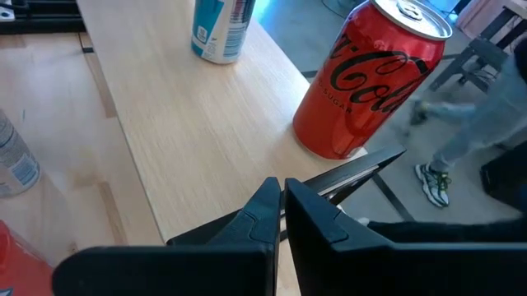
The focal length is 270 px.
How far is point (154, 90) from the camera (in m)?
0.232
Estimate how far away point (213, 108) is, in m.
0.239
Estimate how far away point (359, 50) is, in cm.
16.4
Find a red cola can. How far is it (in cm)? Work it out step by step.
Position in the image: (370, 82)
Edge pixels: (327, 56), (407, 99)
Size in the image = sqrt((407 - 327)^2 + (99 - 56)^2) = 91 px
True size ≈ 6.1 cm
Depth = focal length * true size / size in the image = 270 * 6.1 / 91 = 18.1 cm
